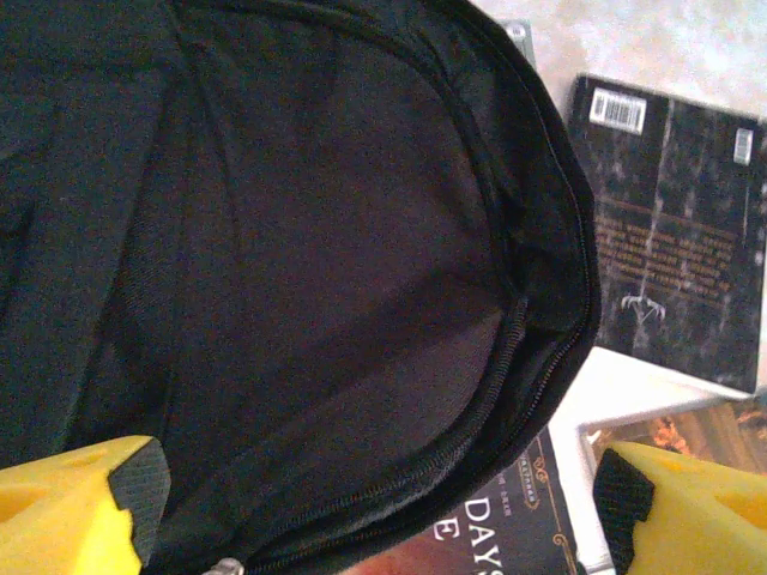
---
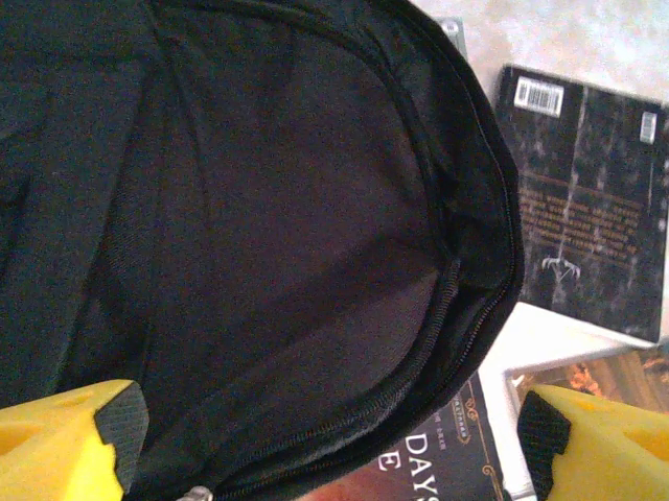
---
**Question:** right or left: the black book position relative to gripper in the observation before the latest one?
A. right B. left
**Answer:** A. right

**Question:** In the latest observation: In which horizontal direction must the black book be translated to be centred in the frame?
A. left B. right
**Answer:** A. left

